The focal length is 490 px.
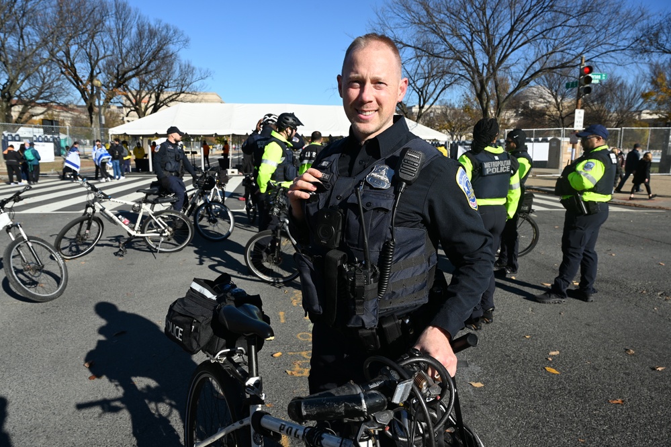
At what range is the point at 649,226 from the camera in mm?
10789

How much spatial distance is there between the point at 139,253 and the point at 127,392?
465 centimetres

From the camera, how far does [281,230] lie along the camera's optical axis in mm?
6551

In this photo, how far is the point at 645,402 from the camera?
345 cm

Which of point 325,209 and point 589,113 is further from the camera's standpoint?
point 589,113

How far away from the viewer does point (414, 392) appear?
1362 mm

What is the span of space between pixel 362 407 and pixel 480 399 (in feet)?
8.28

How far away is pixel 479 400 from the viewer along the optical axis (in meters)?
3.49

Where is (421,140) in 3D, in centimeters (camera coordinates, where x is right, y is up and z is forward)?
(33, 31, 185)

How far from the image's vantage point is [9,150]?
60.2 feet

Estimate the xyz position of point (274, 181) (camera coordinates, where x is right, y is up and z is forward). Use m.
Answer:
(-0.95, 0.66, 7.55)

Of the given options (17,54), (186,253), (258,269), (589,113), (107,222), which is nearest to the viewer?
(258,269)

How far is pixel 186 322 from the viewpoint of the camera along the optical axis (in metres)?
2.22

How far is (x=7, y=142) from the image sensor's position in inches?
902

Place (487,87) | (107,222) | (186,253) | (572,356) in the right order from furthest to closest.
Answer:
(487,87), (107,222), (186,253), (572,356)

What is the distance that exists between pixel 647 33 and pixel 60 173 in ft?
97.4

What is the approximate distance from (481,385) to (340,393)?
267cm

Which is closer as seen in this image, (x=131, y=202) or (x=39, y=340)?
(x=39, y=340)

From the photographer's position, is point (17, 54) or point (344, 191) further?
point (17, 54)

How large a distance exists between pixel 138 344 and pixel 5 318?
5.60 feet

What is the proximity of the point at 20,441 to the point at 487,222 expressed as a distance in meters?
4.53

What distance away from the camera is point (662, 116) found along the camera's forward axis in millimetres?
46156

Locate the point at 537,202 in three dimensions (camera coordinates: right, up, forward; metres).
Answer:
(6.24, 0.64, 15.04)
